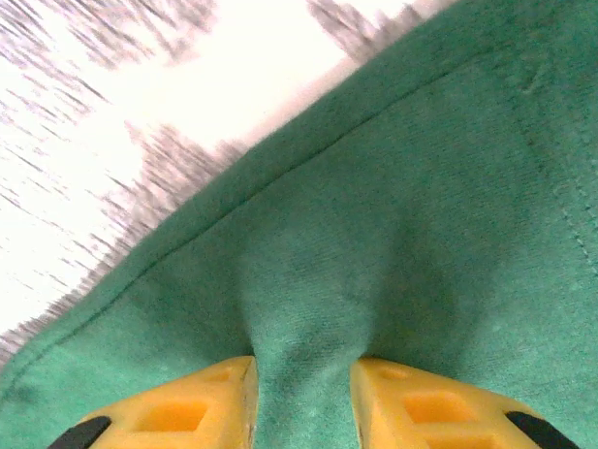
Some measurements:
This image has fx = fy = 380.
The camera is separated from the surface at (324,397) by 0.09 m.
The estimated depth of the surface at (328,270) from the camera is 0.08 m.
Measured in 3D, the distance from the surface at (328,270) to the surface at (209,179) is 0.03 m.
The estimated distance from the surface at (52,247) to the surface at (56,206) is 0.01 m.
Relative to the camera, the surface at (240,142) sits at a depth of 0.07 m.
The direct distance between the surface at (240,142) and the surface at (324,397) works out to 0.06 m.
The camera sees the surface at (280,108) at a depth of 0.06 m.
